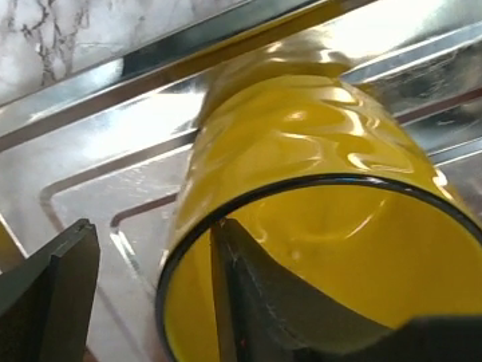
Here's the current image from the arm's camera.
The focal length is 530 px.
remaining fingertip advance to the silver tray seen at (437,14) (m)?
Still 0.071 m.

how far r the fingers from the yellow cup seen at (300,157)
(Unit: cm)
The fingertips are 4.6 cm from the yellow cup seen at (300,157).

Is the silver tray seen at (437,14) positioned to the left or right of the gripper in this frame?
Right, judging by the image.

